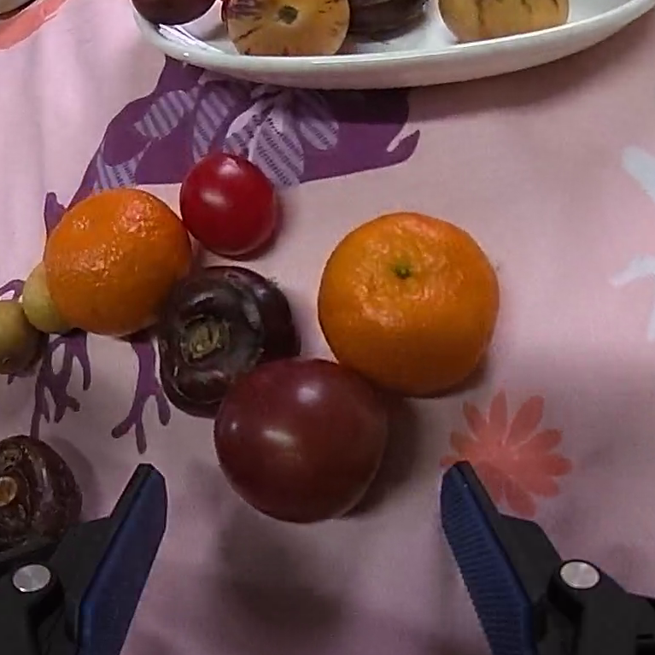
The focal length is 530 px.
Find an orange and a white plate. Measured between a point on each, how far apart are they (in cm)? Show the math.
Orange: at (410, 288), depth: about 11.4 cm
White plate: at (424, 64), depth: about 13.6 cm
Gap across the image: about 7.0 cm
Depth gap = 13.6 - 11.4 = 2.2 cm
Distance = sqrt(gap across the image^2 + depth gap^2) = sqrt(7.0^2 + 2.2^2) = 7.3 cm
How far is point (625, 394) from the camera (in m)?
0.119
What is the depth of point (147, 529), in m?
0.101
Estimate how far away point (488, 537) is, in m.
0.087
